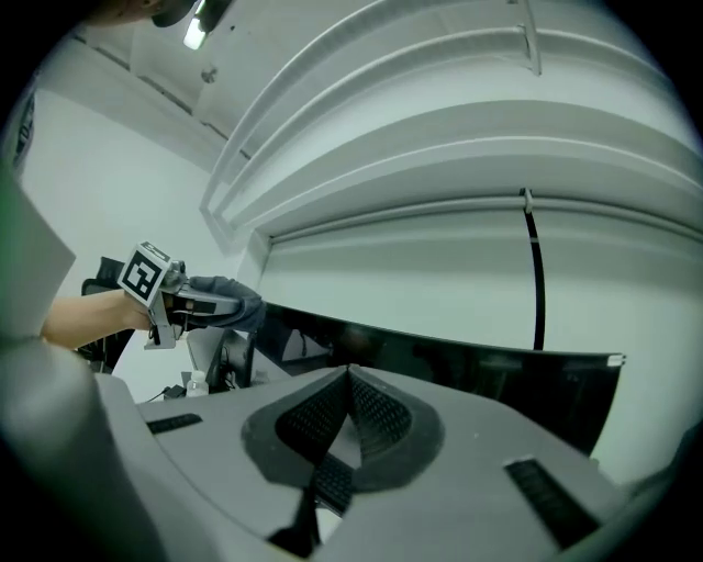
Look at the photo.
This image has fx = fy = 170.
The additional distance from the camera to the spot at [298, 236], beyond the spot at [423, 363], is 102.7 cm.
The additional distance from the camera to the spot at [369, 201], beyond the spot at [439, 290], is 20.1 cm.
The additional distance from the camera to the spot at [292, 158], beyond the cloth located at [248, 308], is 72.1 cm.
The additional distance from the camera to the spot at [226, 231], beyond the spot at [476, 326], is 123.9 cm.
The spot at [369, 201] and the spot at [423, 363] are 77.9 cm apart.
